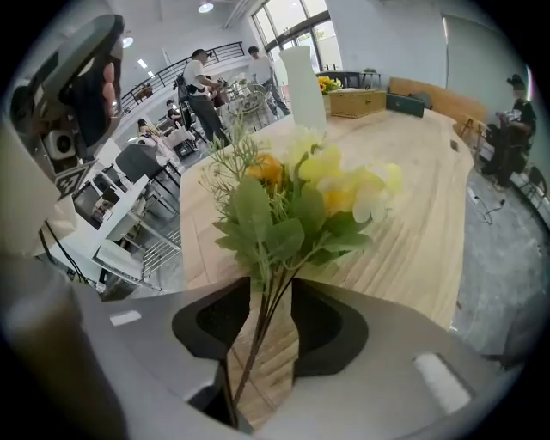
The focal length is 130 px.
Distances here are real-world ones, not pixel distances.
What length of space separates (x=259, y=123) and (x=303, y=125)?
1894 mm

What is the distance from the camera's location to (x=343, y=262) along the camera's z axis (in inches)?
5.30

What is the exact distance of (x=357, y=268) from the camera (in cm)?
12.5

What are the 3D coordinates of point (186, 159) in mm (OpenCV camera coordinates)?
(-2274, -1496, 2874)

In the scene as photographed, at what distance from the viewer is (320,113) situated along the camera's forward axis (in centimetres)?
28.8

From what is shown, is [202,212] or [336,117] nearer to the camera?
[202,212]

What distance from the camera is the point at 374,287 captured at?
0.111 meters

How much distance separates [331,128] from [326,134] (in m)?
0.079

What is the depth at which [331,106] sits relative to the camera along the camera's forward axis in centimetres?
40.2

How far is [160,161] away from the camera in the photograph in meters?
1.074

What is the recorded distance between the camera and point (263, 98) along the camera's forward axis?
4.338 ft

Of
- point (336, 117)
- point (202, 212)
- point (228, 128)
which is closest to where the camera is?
point (202, 212)

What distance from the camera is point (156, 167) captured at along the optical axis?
102.7cm

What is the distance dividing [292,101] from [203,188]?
0.339 m

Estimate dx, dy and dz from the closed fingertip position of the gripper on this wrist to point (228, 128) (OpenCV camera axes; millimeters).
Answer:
(-659, -1341, 1525)

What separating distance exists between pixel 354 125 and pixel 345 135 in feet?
0.299

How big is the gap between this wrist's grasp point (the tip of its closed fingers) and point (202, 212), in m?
0.225

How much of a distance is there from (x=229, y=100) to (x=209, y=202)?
1690mm

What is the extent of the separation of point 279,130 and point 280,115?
2916mm

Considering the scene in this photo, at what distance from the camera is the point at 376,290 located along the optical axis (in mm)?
107

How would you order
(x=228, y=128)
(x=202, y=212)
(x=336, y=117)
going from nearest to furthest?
(x=202, y=212), (x=336, y=117), (x=228, y=128)

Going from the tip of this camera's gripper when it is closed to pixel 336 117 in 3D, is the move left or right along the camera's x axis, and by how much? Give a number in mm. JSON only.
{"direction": "right", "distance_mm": 254}

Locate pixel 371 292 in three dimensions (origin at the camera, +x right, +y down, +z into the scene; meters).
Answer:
(0.112, 0.087, 0.115)

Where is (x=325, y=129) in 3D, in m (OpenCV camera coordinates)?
(0.154, -0.260, 0.330)

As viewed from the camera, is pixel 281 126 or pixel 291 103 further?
pixel 281 126
